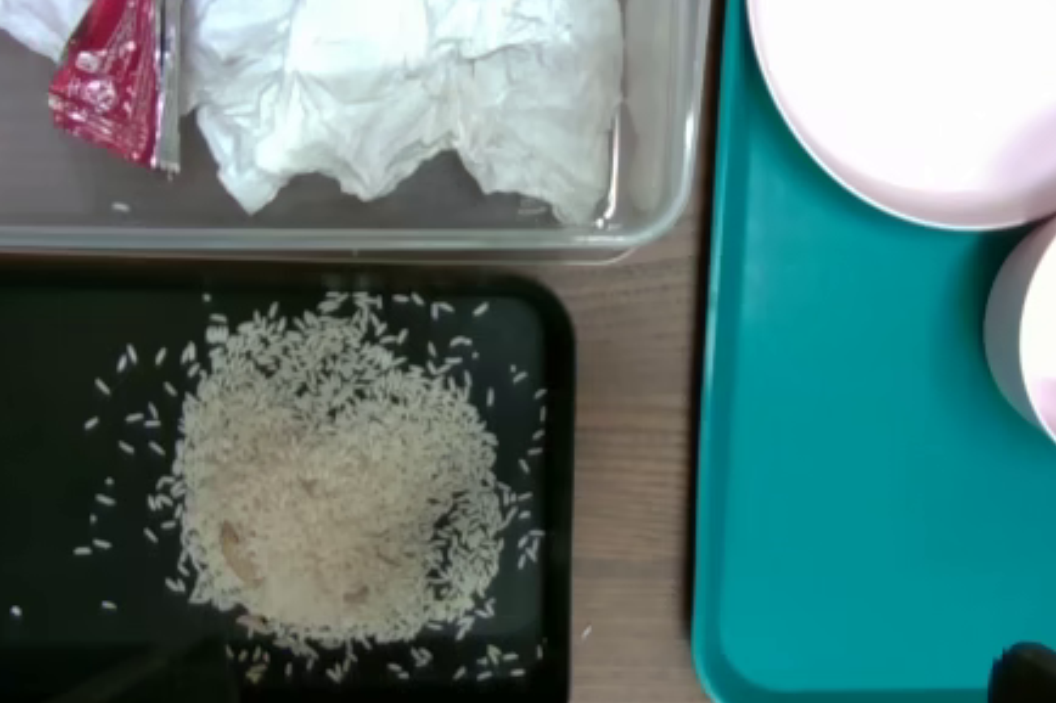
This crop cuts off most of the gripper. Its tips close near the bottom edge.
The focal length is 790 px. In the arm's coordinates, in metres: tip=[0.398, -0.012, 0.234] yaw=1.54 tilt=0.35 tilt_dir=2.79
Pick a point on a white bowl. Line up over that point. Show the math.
White bowl: at (979, 71)
Where the gripper would land: (549, 402)
Offset right in the image ≈ 0.178 m
Offset up in the image ≈ 0.138 m
Image right, in the arm's axes = (cos(yaw), sin(yaw)) = (cos(1.54), sin(1.54)) = (0.031, 1.000)
Image up, in the arm's axes = (-sin(yaw), cos(yaw)) = (-1.000, 0.031)
Move = offset right × image right + offset up × image up = 0.178 × (0.031, 1.000) + 0.138 × (-1.000, 0.031) = (-0.132, 0.182) m
Target = tip + move = (0.398, -0.012) + (-0.132, 0.182) = (0.266, 0.170) m
Distance to move = √((-0.132)² + 0.182²) = 0.225 m
Lined up to begin with (within 0.02 m)? 0.225 ≥ 0.02, so no
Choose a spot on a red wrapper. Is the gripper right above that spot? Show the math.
Red wrapper: at (113, 86)
Where the gripper would land: (549, 402)
Offset right in the image ≈ -0.140 m
Offset up in the image ≈ 0.111 m
Image right, in the arm's axes = (cos(yaw), sin(yaw)) = (cos(1.54), sin(1.54)) = (0.031, 1.000)
Image up, in the arm's axes = (-sin(yaw), cos(yaw)) = (-1.000, 0.031)
Move = offset right × image right + offset up × image up = -0.140 × (0.031, 1.000) + 0.111 × (-1.000, 0.031) = (-0.115, -0.137) m
Target = tip + move = (0.398, -0.012) + (-0.115, -0.137) = (0.283, -0.149) m
Distance to move = √((-0.115)² + (-0.137)²) = 0.179 m
Lined up (within 0.02 m)? 0.179 ≥ 0.02, so no
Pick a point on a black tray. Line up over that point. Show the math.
Black tray: at (10, 332)
Where the gripper would land: (549, 402)
Offset right in the image ≈ -0.208 m
Offset up in the image ≈ 0.030 m
Image right, in the arm's axes = (cos(yaw), sin(yaw)) = (cos(1.54), sin(1.54)) = (0.031, 1.000)
Image up, in the arm's axes = (-sin(yaw), cos(yaw)) = (-1.000, 0.031)
Move = offset right × image right + offset up × image up = -0.208 × (0.031, 1.000) + 0.030 × (-1.000, 0.031) = (-0.036, -0.207) m
Target = tip + move = (0.398, -0.012) + (-0.036, -0.207) = (0.362, -0.219) m
Distance to move = √((-0.036)² + (-0.207)²) = 0.210 m
Lined up to begin with (within 0.02 m)? 0.210 ≥ 0.02, so no
